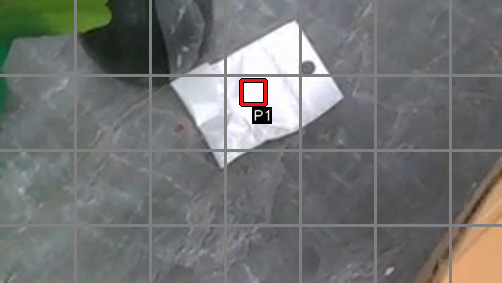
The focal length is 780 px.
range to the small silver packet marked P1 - 37 cm
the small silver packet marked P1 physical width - 7 cm
